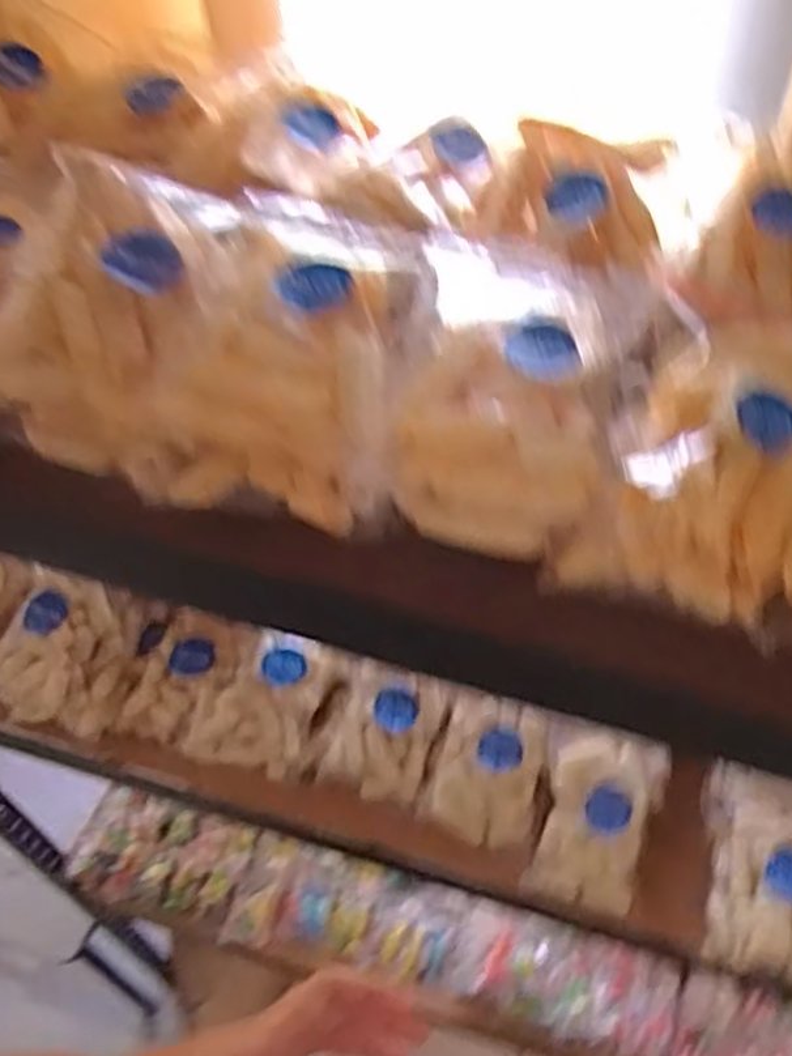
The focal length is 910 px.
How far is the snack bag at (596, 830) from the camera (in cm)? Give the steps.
Edge pixels: (615, 730), (567, 904)
Physical span ≈ 11.6 cm
Apparent span = √((615 - 567)² + (904 - 730)²) = 180 px
Distance from the camera = focal length · physical span / apparent span = 910 · 11.6 / 180 = 58.6 cm
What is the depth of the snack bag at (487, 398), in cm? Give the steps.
Edge pixels: (501, 243), (501, 557)
Physical span ≈ 13.0 cm
Apparent span = 557 - 243 = 314 px
Distance from the camera = focal length · physical span / apparent span = 910 · 13.0 / 314 = 37.7 cm
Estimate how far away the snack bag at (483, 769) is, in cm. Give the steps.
Edge pixels: (502, 698), (473, 845)
Physical span ≈ 9.8 cm
Apparent span = √((502 - 473)² + (845 - 698)²) = 150 px
Distance from the camera = focal length · physical span / apparent span = 910 · 9.8 / 150 = 59.5 cm
